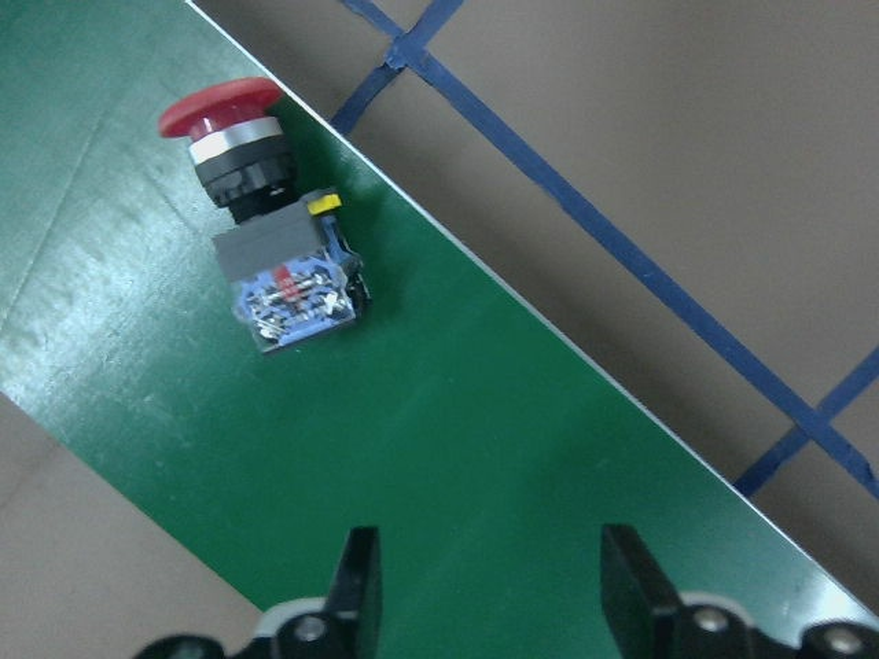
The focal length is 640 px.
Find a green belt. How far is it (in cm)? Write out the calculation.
Pixel: (453, 440)
Edge pixels: (211, 566), (481, 266)
Apparent size = √((481 - 211)² + (566 - 266)²) = 404 px
Actual size ≈ 14.6 cm
Depth = focal length × actual size / apparent size = 640 × 14.6 / 404 = 23.1 cm
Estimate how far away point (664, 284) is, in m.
0.280
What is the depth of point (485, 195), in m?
0.280
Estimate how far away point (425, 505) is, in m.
0.227
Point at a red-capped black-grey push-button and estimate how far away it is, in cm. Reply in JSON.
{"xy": [276, 242], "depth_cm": 19.6}
